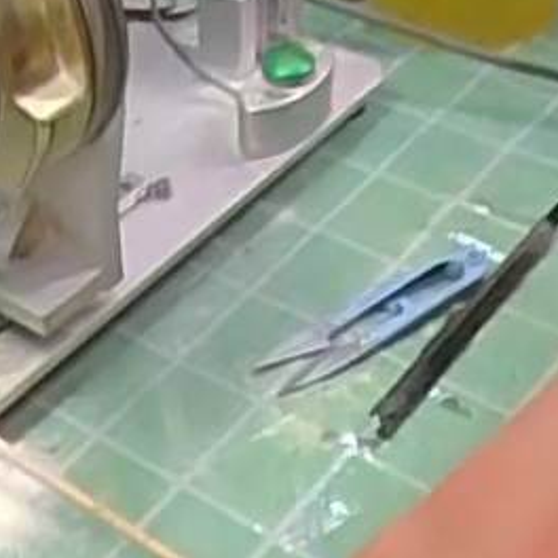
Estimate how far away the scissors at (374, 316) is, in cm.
49.8
